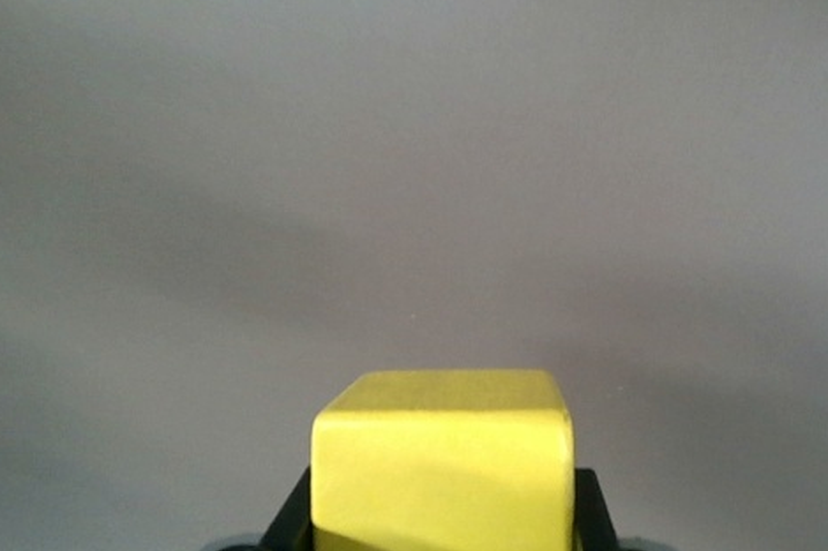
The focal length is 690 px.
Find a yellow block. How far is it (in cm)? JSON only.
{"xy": [444, 470], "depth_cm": 12.6}
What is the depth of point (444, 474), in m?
0.126
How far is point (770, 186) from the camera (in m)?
0.332
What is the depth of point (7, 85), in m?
0.355
